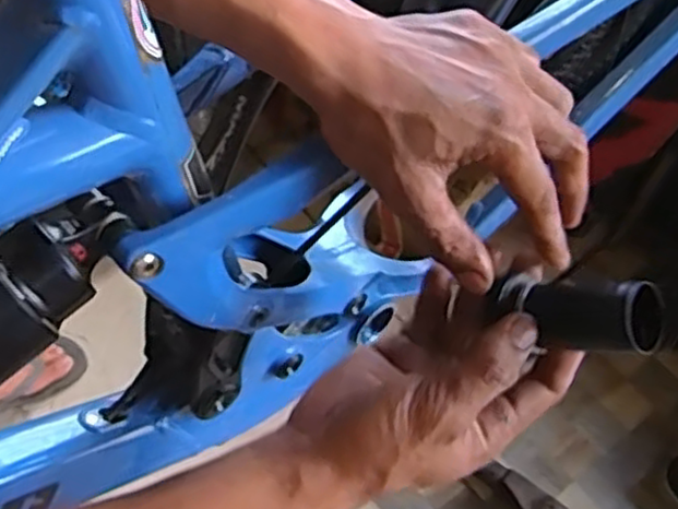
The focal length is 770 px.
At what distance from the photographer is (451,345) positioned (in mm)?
403

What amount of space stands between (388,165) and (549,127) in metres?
0.08

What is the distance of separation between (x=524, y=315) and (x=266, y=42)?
17.0cm

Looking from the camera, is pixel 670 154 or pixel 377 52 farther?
pixel 670 154

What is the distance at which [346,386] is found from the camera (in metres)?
0.39

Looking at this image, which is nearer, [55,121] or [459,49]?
[55,121]

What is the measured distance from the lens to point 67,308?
13.10 inches

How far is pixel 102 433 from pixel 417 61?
278 mm

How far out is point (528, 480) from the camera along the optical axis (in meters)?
1.19

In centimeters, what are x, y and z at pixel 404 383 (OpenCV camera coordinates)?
(3.1, 6.0, 35.7)

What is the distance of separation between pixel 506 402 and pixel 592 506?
0.88 m

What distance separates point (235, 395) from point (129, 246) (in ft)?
0.59

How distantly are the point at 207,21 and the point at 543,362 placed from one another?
227 mm

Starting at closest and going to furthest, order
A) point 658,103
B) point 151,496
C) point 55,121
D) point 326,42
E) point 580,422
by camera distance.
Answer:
1. point 55,121
2. point 326,42
3. point 151,496
4. point 658,103
5. point 580,422

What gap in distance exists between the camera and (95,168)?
1.006 ft

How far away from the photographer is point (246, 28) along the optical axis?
325 mm

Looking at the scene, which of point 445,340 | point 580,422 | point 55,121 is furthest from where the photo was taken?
point 580,422

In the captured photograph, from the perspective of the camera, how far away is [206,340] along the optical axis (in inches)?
17.36

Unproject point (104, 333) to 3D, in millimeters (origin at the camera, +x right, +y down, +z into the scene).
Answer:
(-409, 138, 1342)

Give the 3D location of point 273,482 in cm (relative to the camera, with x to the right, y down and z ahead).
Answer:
(-3.1, 10.6, 35.8)

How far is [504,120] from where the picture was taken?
328mm

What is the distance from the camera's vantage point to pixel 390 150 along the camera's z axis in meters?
0.33
